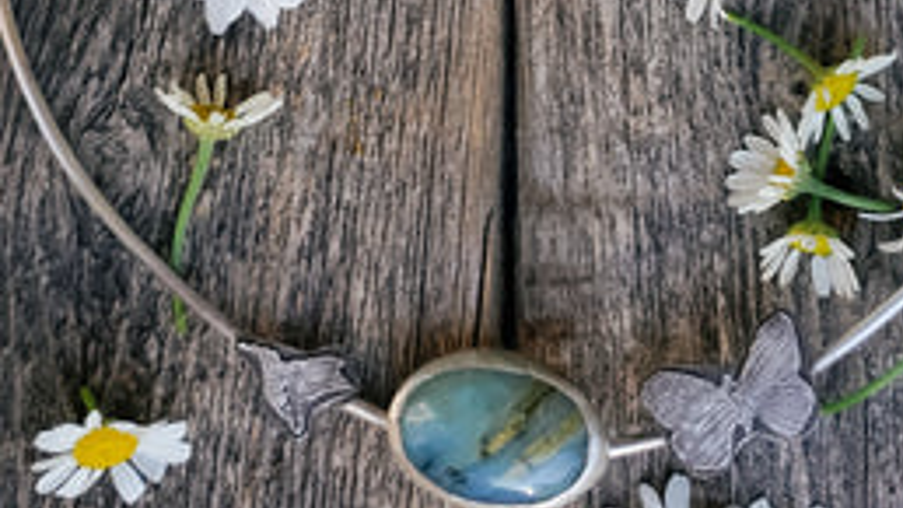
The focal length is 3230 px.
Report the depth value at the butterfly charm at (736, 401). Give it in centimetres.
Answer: Its depth is about 37.8cm.
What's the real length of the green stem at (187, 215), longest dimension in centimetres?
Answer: It's about 2.3cm long.
